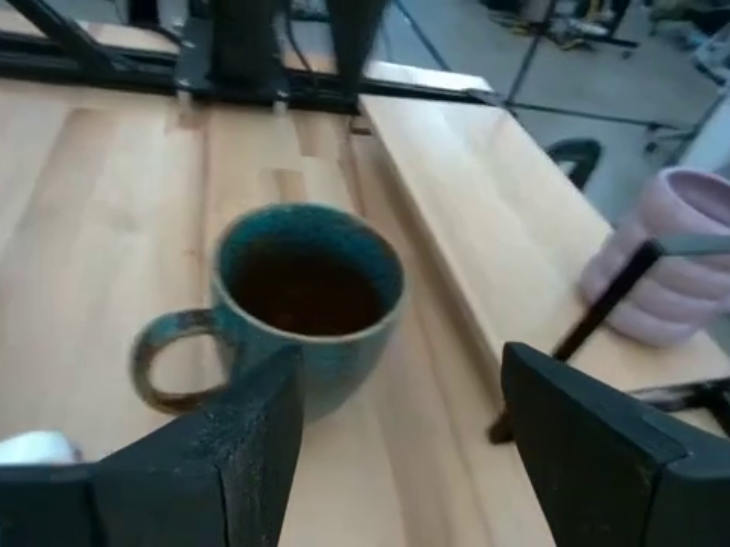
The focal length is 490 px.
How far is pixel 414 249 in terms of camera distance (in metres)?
0.46

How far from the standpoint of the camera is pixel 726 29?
8.833 feet

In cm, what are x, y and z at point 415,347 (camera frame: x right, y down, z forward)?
(3.8, 5.6, 37.5)

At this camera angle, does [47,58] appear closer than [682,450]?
No

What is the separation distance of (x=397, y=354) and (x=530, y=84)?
3.32 m

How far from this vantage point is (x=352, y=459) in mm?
300

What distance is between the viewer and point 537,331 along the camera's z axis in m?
0.35

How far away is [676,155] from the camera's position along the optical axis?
2.88 metres

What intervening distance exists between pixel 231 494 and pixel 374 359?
0.20 meters

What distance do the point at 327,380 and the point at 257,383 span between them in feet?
0.53

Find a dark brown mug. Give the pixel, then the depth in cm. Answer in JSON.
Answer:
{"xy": [307, 306], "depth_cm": 30.8}

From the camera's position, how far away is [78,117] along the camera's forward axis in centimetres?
49.1

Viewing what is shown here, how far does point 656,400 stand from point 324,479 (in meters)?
0.26

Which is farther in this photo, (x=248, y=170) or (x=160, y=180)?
(x=248, y=170)

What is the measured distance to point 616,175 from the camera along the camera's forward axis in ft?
8.58

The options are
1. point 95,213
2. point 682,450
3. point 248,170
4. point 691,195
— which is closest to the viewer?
point 682,450

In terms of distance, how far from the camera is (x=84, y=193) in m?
0.41

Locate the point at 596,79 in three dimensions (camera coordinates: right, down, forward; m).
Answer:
(1.697, -1.420, 3.605)
